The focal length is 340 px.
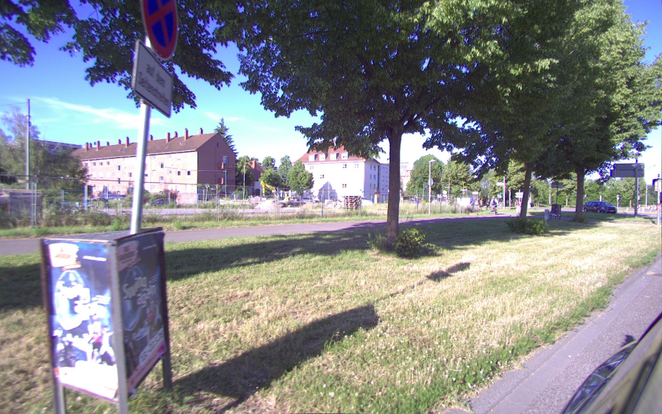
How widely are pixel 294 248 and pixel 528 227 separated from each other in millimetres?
11623

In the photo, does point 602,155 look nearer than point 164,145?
Yes

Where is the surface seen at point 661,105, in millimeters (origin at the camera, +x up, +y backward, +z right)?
(5642, -20647, 20222)

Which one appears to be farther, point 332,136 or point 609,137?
point 609,137

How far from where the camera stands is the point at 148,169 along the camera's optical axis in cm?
6739

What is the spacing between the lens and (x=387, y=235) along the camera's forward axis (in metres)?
9.82

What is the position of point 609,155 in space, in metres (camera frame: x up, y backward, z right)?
(2.72, -20.41, 16.87)

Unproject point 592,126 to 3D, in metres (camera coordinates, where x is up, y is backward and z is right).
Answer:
(4.39, -20.41, 15.86)

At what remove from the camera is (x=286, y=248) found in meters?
9.73

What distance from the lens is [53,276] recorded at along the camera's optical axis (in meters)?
6.27

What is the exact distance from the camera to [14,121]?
46865 millimetres

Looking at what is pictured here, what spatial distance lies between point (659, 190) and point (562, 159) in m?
10.3

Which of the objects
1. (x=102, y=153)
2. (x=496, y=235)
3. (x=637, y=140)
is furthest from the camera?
(x=102, y=153)

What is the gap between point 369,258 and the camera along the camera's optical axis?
8.58 meters

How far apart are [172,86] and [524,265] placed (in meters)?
7.54

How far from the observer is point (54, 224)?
1289 cm

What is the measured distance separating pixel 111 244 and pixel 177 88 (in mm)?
9447

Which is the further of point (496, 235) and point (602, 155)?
point (602, 155)

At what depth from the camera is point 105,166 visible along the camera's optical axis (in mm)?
75262

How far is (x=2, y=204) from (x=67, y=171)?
1756 inches

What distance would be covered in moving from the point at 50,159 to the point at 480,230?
60438 mm

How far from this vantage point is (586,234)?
13.8m

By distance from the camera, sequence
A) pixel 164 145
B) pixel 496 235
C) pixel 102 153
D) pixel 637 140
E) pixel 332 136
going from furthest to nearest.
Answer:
1. pixel 102 153
2. pixel 164 145
3. pixel 637 140
4. pixel 496 235
5. pixel 332 136
